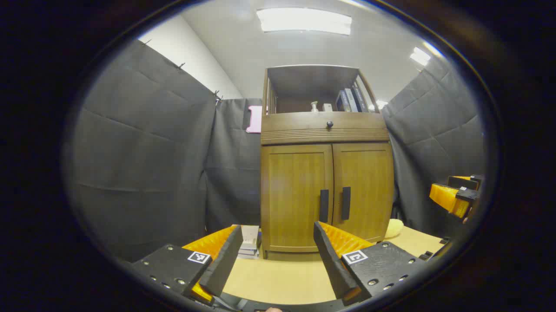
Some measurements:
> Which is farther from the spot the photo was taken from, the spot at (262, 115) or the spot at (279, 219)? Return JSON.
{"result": "spot at (262, 115)"}
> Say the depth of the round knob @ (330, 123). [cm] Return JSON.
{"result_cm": 50.1}
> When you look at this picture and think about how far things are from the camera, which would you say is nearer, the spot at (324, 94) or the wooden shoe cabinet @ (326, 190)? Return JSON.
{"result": "wooden shoe cabinet @ (326, 190)"}
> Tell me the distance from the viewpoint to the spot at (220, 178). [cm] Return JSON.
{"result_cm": 116.6}
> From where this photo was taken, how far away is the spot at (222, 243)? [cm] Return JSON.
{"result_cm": 10.0}
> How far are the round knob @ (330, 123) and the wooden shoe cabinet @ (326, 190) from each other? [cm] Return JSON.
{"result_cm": 28.9}
